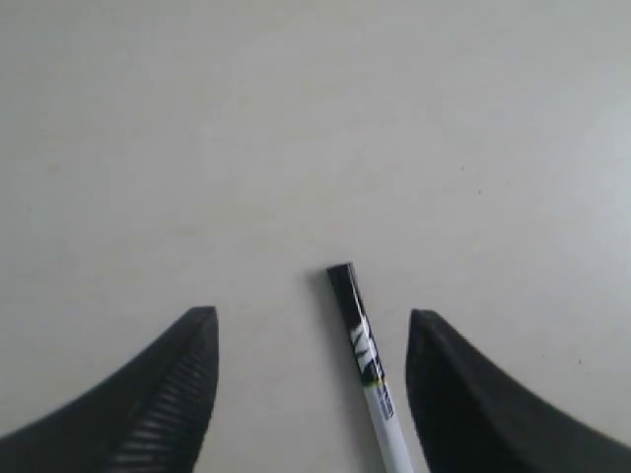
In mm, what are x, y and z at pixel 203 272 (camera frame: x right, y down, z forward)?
(-68, 36, 302)

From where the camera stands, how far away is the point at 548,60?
1.165 ft

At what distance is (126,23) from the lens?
1.076 ft

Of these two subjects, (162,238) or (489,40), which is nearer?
(162,238)

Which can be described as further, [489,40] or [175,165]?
[489,40]

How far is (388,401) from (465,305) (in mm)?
79

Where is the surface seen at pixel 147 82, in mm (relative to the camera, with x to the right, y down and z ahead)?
(-109, -87, 321)

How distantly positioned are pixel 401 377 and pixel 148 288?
0.17 metres

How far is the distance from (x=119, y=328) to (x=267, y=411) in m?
0.10

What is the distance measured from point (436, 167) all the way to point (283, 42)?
0.14 m

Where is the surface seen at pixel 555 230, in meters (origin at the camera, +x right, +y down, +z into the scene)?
(0.164, 0.010, 0.331)

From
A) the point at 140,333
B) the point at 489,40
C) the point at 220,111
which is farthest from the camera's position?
the point at 489,40

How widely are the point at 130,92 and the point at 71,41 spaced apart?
0.169 ft

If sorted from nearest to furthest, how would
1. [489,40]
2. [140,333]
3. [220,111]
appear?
[140,333]
[220,111]
[489,40]

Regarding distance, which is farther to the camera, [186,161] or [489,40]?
[489,40]

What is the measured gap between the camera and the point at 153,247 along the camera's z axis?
30.2cm

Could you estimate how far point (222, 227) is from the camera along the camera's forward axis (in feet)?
1.01

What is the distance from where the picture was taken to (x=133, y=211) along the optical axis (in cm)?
30.5

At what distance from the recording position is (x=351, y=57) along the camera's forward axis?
1.117ft

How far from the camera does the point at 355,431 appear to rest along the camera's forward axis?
0.965ft

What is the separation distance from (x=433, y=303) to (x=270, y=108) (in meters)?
0.17

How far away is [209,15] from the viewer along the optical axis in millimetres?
335

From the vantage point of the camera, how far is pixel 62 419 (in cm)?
7.0
